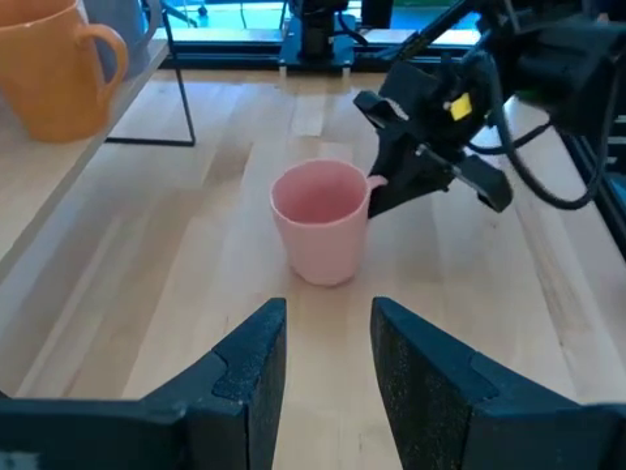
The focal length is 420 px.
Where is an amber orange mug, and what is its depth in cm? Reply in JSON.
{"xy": [30, 37], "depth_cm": 29.1}
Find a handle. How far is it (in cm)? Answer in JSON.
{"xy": [91, 31], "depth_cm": 30.9}
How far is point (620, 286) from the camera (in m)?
0.421
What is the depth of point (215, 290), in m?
0.432
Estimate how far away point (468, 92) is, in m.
0.352
